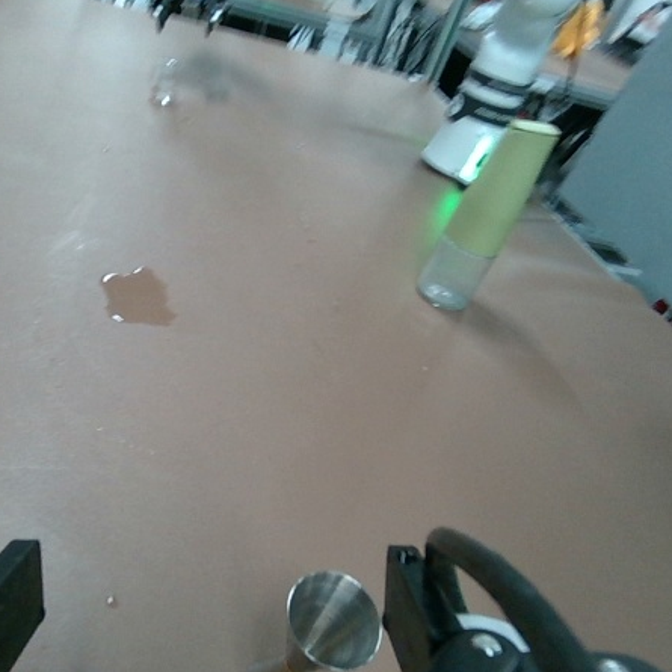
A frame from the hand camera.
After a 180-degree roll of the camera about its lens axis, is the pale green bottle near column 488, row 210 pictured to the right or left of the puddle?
left
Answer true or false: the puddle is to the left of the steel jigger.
true
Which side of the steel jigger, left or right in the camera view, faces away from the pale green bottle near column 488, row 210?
left
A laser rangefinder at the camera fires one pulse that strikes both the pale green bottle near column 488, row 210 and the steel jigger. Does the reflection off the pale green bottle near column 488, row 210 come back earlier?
no
